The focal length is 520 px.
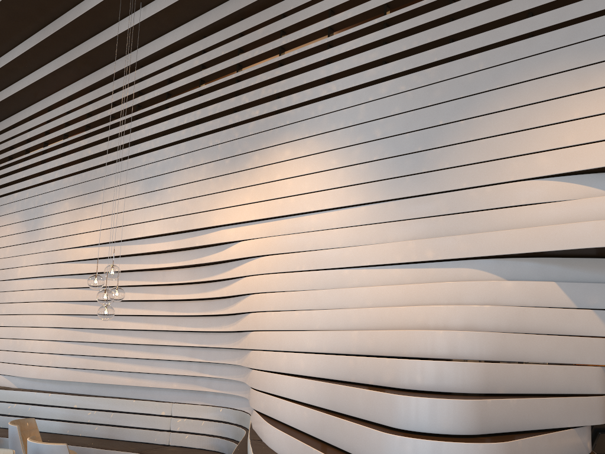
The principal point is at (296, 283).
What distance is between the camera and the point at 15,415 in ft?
24.0

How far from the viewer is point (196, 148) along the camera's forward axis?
5.78 m

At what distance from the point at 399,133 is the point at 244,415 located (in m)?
3.50

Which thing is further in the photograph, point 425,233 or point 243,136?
point 243,136

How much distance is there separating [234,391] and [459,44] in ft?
13.8

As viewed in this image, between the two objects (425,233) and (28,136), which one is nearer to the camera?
(425,233)

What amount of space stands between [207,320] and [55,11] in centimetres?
443

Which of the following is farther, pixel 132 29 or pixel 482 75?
pixel 132 29

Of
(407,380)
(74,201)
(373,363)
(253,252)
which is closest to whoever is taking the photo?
(407,380)

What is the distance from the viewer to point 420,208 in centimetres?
408

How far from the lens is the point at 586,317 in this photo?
334 centimetres

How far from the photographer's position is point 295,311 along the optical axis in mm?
4536

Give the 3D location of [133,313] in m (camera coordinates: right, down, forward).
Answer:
(-2.05, 0.38, 6.56)

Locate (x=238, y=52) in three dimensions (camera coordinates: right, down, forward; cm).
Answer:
(-63, -251, 568)

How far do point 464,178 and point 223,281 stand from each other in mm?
2744

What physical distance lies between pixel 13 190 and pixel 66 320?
2.72 m

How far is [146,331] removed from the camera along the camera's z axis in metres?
6.58

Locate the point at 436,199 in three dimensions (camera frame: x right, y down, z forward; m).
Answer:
(1.08, -0.65, 4.01)

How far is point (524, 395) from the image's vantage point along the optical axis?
3.10m

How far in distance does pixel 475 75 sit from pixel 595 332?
2.06m

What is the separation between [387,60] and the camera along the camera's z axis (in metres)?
4.50

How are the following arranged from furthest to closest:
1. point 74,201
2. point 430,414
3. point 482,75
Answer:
point 74,201, point 482,75, point 430,414

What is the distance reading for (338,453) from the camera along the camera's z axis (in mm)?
2949
